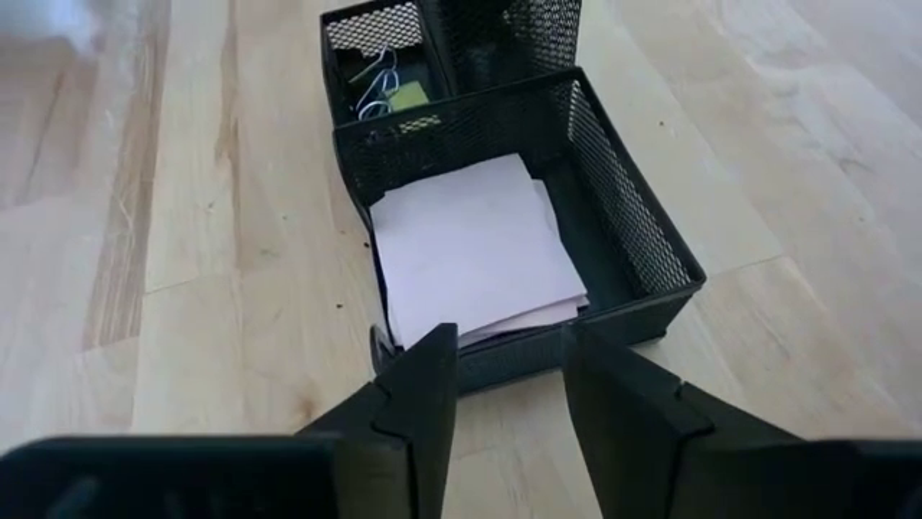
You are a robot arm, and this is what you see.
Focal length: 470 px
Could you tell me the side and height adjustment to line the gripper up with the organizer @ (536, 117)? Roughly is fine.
2 centimeters right, 4 centimeters up

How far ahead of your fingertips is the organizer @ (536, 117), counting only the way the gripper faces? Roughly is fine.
12 centimeters

